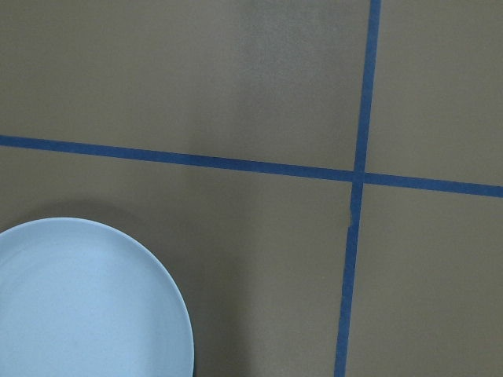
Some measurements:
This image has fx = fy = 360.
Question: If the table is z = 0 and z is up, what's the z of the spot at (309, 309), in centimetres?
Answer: 0.0

